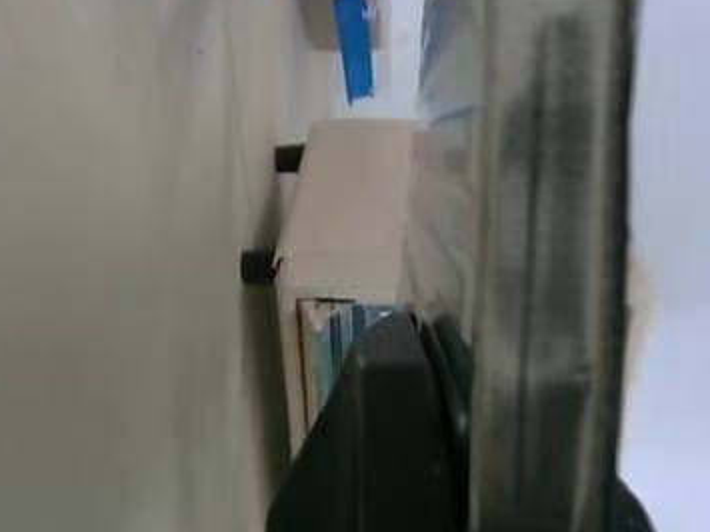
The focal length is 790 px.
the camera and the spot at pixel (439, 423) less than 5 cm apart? No.
